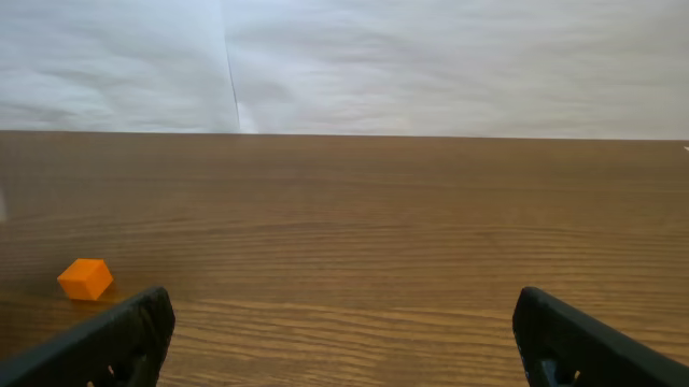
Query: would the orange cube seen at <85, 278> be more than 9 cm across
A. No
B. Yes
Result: A
